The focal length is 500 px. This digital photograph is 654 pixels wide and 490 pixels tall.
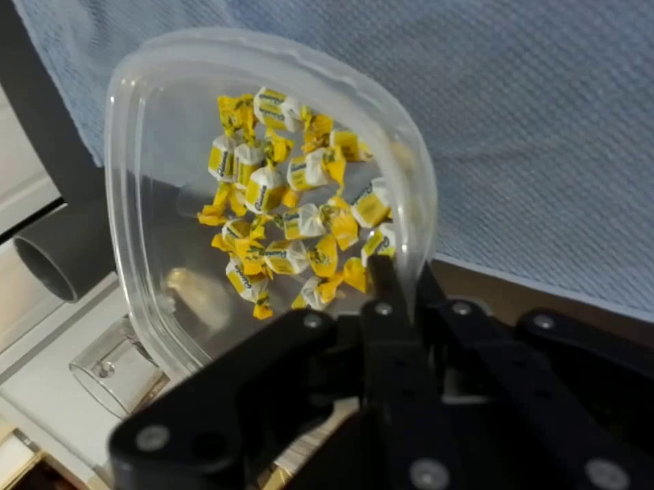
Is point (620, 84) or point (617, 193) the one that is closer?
point (620, 84)

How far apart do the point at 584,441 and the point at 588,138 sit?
198 millimetres

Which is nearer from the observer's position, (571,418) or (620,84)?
(571,418)

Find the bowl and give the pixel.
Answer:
(165, 137)

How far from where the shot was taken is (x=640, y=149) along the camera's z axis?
230mm

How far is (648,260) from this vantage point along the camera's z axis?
26.2cm

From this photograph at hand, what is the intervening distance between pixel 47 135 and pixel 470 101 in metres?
0.491

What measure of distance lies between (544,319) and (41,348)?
91.78 inches

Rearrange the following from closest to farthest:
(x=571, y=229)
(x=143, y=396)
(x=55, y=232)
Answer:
(x=571, y=229)
(x=55, y=232)
(x=143, y=396)

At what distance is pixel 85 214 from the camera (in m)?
0.508

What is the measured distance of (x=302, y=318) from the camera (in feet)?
0.396

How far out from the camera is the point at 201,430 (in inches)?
3.41

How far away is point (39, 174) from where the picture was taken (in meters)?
1.800

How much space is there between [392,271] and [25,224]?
197.6 centimetres

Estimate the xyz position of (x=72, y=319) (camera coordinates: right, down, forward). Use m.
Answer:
(-1.109, 0.325, 2.136)

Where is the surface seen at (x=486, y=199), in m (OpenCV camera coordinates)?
(0.090, -0.026, 0.287)

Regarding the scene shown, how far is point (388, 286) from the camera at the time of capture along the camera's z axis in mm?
145

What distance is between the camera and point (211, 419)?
89 mm
